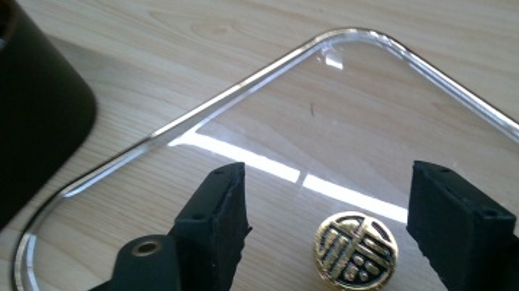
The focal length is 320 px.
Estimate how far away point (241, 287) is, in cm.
14.4
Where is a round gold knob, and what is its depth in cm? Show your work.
Location: (355, 245)
Edges: (315, 251), (396, 251)
Span in the image = 396 - 315 = 81 px
Real span ~ 3.2 cm
Distance from the camera = focal length * real span / span in the image = 320 * 3.2 / 81 = 12.6 cm
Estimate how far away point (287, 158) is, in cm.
17.8
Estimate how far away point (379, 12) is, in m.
0.24
